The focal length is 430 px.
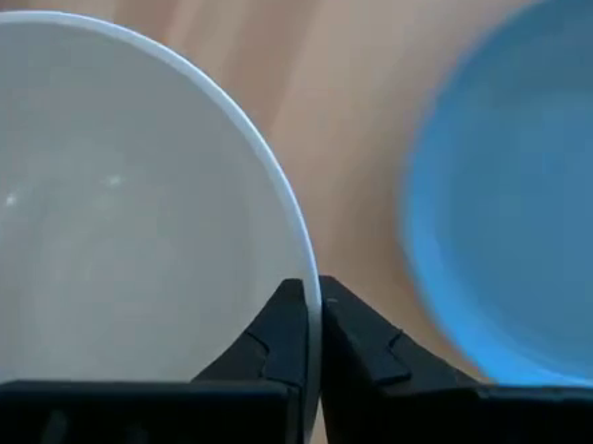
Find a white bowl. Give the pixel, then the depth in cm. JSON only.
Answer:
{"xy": [64, 194], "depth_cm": 14.1}

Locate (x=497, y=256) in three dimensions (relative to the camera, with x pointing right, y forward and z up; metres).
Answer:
(0.126, 0.281, -0.022)

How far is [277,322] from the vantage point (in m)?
0.079

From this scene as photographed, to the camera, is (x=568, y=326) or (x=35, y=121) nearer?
(x=35, y=121)

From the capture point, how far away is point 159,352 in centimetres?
14.2

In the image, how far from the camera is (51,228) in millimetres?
142

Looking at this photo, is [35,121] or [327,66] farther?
[327,66]

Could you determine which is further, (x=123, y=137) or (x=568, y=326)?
(x=568, y=326)

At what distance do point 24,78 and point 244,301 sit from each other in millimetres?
91

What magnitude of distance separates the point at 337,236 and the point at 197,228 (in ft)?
0.539

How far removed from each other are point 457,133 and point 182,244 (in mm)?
201

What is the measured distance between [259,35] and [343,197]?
0.417 feet

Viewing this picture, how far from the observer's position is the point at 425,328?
285 millimetres

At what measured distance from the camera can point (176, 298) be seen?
0.466 ft

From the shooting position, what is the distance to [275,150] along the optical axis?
299 mm

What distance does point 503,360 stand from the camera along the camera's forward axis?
0.267m

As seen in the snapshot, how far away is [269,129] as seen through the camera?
29.8 centimetres

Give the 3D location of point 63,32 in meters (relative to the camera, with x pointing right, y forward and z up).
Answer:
(-0.059, 0.106, 0.048)
